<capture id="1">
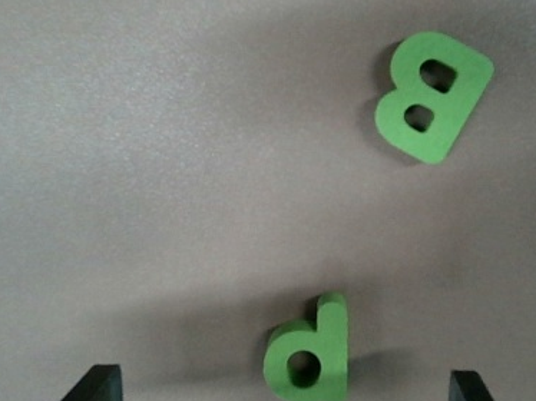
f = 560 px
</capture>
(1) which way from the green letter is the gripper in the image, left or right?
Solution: left
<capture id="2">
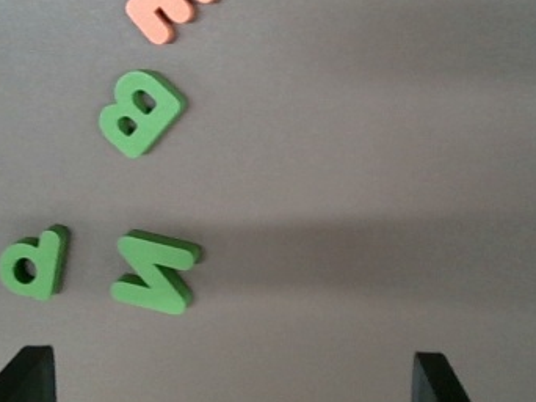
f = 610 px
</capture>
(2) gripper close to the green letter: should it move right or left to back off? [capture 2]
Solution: right
